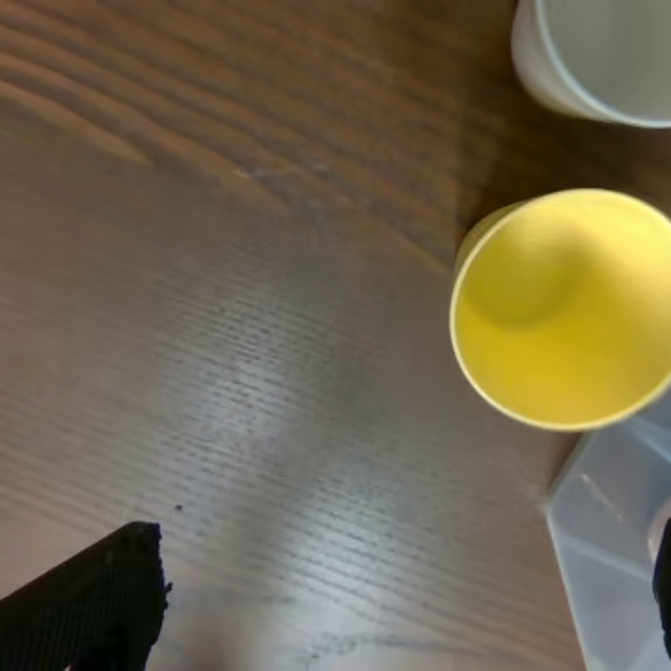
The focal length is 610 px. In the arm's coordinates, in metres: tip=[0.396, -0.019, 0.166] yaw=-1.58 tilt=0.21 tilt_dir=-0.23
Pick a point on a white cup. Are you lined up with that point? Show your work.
White cup: at (647, 64)
Spot straight below the gripper: (377, 313)
Offset right in the picture: about 0.111 m
Offset up in the picture: about 0.106 m
Picture right, in the arm's axes = (cos(yaw), sin(yaw)) = (cos(-1.58), sin(-1.58)) = (-0.009, -1.000)
Picture up, in the arm's axes = (-sin(yaw), cos(yaw)) = (1.000, -0.009)
Move = offset right * picture right + offset up * picture up = 0.111 * (-0.009, -1.000) + 0.106 * (1.000, -0.009) = (0.105, -0.112) m
New position = tip + move = (0.396, -0.019) + (0.105, -0.112) = (0.501, -0.131) m
Distance to move = sqrt(0.105^2 + (-0.112)^2) = 0.154 m
Lined up (within 0.02 m)? 0.154 >= 0.02, so no
